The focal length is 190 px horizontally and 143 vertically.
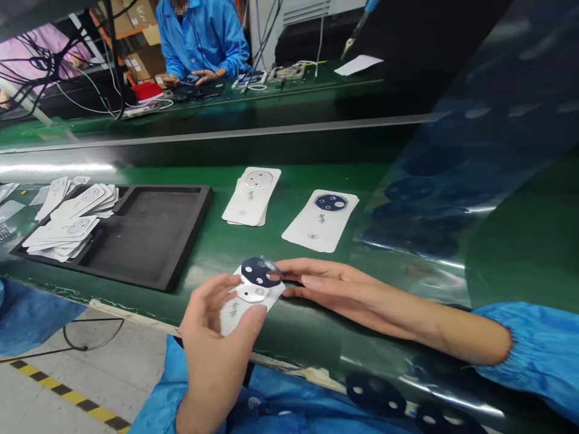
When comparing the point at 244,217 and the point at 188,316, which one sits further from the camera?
the point at 244,217

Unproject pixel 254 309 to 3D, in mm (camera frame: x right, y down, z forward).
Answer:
(-31, 119, 187)

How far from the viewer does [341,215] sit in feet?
1.369

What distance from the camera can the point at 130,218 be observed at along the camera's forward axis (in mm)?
353

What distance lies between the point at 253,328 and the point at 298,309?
0.412ft

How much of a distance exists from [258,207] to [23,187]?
0.898m

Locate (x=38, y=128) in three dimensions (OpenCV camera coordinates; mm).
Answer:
(-1572, -804, 749)

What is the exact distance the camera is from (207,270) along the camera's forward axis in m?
0.308

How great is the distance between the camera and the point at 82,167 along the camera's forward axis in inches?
19.55

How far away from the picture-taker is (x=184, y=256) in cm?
30.3

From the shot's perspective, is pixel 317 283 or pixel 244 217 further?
pixel 244 217

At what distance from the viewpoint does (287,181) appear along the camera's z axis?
0.488 m

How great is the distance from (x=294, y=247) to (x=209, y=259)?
0.151 meters

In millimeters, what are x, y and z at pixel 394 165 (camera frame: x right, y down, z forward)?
(125, -89, 333)

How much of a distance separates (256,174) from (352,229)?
0.723ft

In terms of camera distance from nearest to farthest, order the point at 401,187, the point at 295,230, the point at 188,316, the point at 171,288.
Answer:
the point at 188,316 → the point at 171,288 → the point at 401,187 → the point at 295,230

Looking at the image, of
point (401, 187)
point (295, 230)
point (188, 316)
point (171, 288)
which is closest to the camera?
point (188, 316)

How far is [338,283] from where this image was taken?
0.729ft

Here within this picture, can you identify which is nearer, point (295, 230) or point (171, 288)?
point (171, 288)

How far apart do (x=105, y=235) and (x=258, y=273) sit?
37.3 centimetres

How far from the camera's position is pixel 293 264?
24.2 centimetres

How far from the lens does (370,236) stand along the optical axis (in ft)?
1.270

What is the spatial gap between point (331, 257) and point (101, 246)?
0.449m
